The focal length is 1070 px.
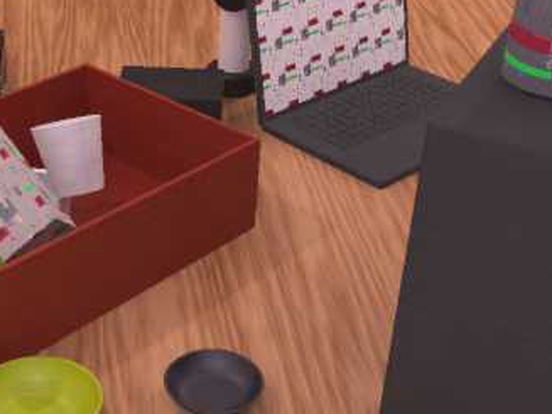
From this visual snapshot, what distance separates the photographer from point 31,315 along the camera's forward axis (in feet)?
3.426

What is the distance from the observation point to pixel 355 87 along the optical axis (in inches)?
64.73

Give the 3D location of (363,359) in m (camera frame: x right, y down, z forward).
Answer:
(0.090, 0.156, 1.106)

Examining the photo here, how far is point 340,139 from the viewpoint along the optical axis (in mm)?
1495

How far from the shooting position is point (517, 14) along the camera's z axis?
789 mm

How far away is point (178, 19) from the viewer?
1870mm

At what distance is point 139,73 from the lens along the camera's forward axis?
4.980ft

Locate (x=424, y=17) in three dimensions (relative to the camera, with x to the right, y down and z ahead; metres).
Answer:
(0.257, -0.329, 1.935)

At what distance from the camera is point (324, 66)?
5.214ft

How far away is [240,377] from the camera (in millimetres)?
1053

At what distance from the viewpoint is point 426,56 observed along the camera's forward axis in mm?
1788

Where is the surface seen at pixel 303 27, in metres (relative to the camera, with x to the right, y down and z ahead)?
(0.036, -0.251, 1.540)
